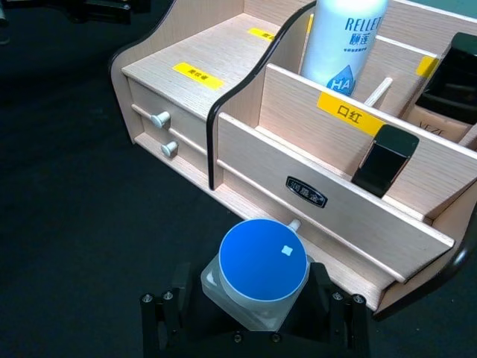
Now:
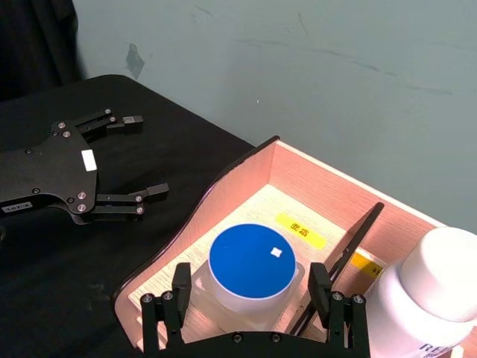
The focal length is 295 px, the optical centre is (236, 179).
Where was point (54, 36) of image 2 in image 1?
out of view
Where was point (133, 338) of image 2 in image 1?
[130, 130]
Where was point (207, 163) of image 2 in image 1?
hidden
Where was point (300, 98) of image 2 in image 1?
out of view
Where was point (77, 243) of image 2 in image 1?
[75, 85]
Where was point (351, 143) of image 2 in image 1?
out of view
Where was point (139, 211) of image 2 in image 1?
[126, 7]
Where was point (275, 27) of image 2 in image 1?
out of view
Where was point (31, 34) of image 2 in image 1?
out of view
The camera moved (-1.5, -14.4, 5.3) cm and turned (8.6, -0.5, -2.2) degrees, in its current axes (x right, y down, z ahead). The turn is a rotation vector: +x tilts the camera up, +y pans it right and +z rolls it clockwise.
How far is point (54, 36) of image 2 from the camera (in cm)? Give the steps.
Match in image 1: out of view, so can't triangulate
Depth ≈ 68.7 cm
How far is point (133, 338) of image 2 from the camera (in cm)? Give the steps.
Match in image 1: (130, 130)
Lens distortion: small
With the camera's turn undone = (130, 130) rotated by (-8.6, 0.5, 2.2) degrees = (135, 171)
Parallax in y = 171 − 338 = -167 px
Pixels from centre = 171 − 179 = -8 px
Depth = (focal length × move down − pixels from centre × move ahead) ÷ parallax = (295 × (-14.4) − (-8) × 5.3) ÷ (-167) = (-4248 − (-42.4)) ÷ (-167) = -4205.6 ÷ (-167) = 25.2 cm
